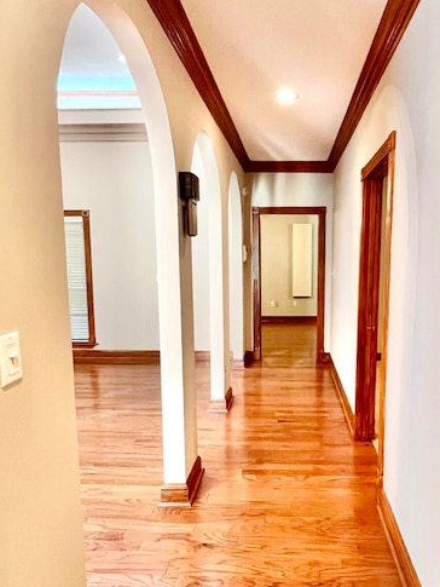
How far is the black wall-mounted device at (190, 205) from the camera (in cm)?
247.5
